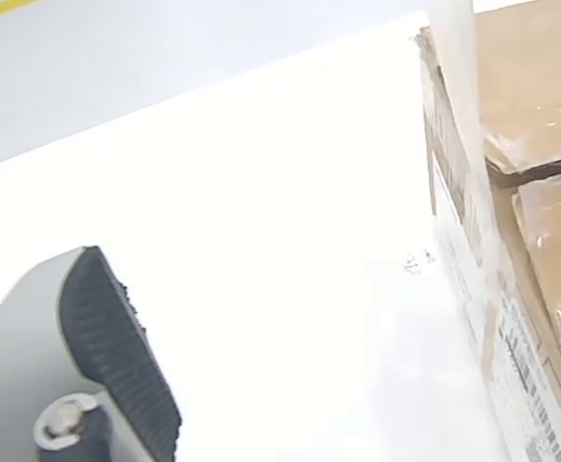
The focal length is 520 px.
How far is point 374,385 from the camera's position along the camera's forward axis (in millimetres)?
329

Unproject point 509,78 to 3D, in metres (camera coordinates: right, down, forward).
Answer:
(0.100, -0.068, 0.218)

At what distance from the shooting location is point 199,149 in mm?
495

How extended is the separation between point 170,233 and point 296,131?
141 mm

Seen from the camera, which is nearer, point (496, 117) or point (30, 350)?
point (30, 350)

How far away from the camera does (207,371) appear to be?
1.209 ft

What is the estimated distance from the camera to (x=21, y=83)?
179.0cm

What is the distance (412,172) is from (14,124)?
154.5 cm

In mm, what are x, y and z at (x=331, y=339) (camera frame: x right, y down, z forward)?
(35, 75, 356)

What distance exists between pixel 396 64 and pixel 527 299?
0.382 metres

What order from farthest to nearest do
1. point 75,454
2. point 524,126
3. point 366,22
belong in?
point 366,22, point 524,126, point 75,454

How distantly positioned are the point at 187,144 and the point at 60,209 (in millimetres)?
125

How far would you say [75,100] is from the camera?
1672mm

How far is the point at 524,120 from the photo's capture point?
0.642 ft

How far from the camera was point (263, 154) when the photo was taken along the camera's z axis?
47.2 centimetres

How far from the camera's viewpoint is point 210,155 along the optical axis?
1.599ft

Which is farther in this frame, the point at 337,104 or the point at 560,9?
the point at 337,104

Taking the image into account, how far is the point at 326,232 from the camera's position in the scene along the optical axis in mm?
408

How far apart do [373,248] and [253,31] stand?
4.729 ft

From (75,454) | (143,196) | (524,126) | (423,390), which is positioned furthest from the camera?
(143,196)

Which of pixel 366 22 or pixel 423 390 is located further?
pixel 366 22

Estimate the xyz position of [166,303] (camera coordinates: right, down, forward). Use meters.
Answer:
(-0.085, 0.055, 0.410)

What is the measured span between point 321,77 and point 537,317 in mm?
399
